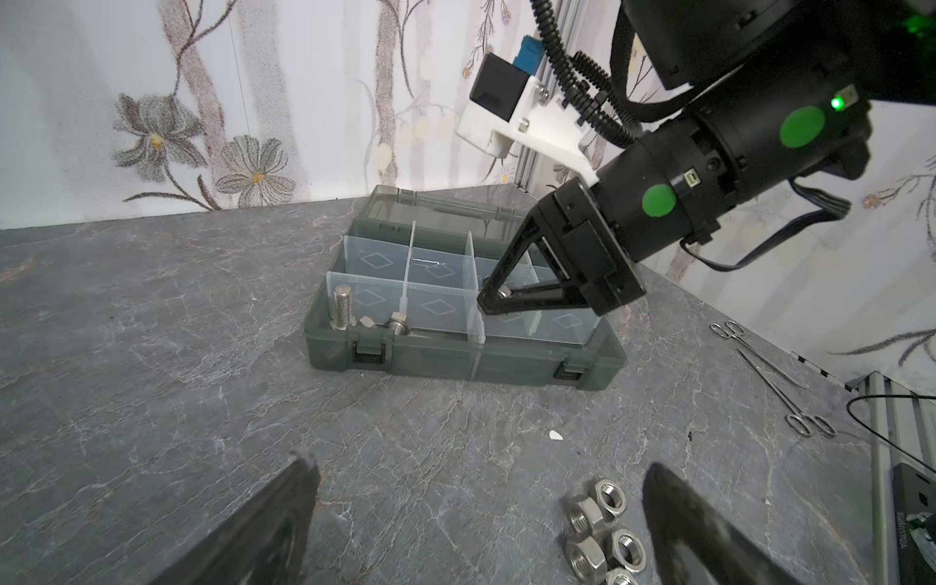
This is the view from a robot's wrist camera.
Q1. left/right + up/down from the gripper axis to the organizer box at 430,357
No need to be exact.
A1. left: 4 cm / down: 9 cm

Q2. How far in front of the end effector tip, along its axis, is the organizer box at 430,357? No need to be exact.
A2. around 16 cm

